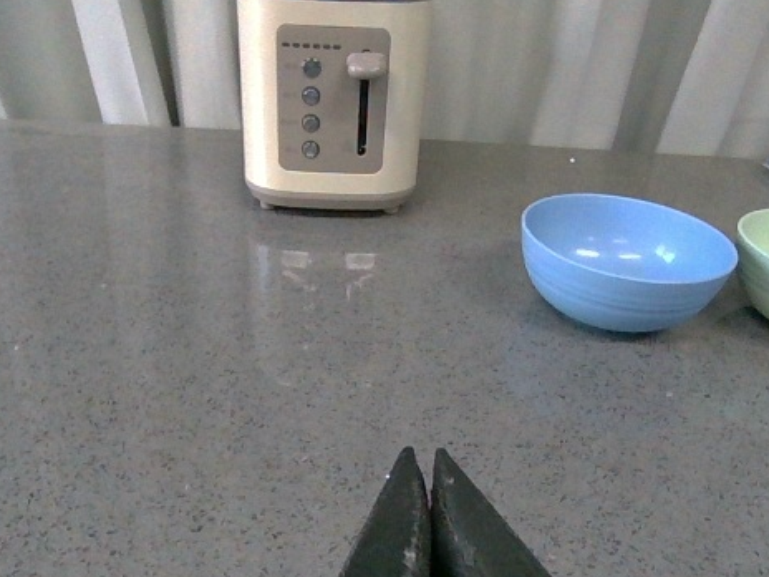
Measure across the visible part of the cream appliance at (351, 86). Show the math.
Real span: about 14.2 cm
Edges: (242, 82), (423, 89)
Span in pixels = sqrt((423 - 242)^2 + (89 - 82)^2) = 181 px
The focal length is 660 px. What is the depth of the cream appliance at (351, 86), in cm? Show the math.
Depth = focal length * real span / span in pixels = 660 * 14.2 / 181 = 51.8 cm
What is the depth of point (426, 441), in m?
0.335
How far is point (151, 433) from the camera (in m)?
0.332
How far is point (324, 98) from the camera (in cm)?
51.2
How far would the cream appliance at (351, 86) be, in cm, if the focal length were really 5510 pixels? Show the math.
Depth = focal length * real span / span in pixels = 5510 * 14.2 / 181 = 432.3 cm
